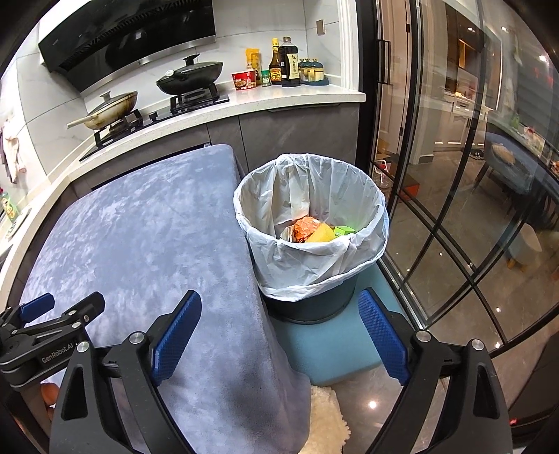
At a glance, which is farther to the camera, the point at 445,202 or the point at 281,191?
the point at 445,202

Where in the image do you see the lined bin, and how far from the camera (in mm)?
(310, 244), 259 mm

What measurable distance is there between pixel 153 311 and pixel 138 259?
10.3 cm

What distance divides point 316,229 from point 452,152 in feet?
1.702

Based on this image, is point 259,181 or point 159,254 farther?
point 259,181

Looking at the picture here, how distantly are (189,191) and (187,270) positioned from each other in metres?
0.194

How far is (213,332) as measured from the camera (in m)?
0.199

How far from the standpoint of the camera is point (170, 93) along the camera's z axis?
724 mm

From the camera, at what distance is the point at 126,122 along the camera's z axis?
723mm

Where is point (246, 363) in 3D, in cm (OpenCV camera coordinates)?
(-3.2, 12.0, 17.6)

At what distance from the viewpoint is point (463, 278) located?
54.5 cm

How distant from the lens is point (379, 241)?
293 mm

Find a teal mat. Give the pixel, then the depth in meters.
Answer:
(332, 345), 0.426 meters

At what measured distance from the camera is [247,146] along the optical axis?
78.5 centimetres

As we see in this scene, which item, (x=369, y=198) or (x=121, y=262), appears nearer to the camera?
(x=121, y=262)

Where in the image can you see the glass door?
[454,174]

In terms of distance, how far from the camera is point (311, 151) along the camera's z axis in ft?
2.862

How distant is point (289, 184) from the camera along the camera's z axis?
1.477 ft

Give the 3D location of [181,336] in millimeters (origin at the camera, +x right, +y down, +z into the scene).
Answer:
(-45, 46, 83)

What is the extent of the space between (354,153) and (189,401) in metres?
1.048
